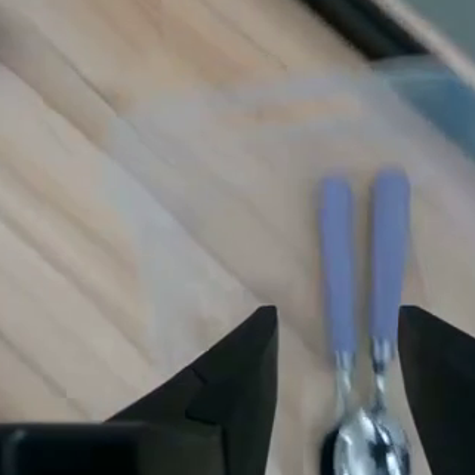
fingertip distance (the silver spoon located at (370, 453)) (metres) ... 0.15
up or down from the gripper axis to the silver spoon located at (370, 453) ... down
